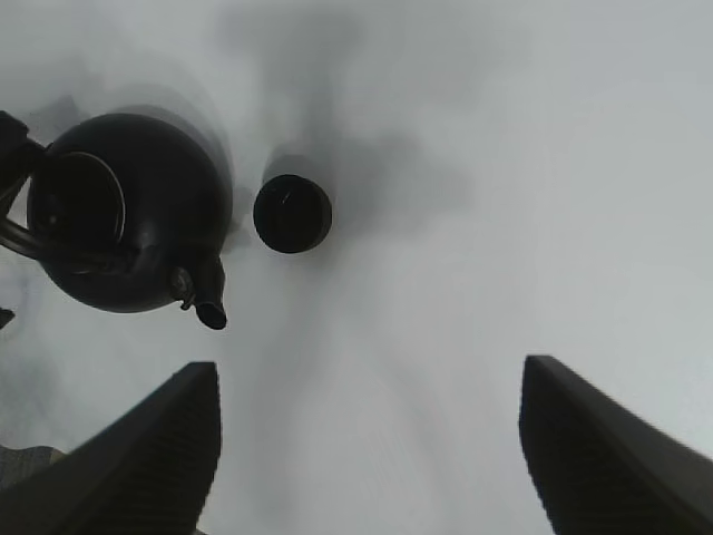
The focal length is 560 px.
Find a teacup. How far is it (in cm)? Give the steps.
Location: (292, 213)
Opposite edges: (253, 214), (332, 214)
Size in pixels = 332 - 253 = 79 px
True size ≈ 5.4 cm
Depth = focal length * true size / size in pixels = 560 * 5.4 / 79 = 38.3 cm
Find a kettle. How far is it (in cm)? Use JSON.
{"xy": [124, 213], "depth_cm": 33.9}
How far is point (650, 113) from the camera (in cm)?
32.5
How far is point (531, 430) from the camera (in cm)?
11.2
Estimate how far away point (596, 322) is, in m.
0.334
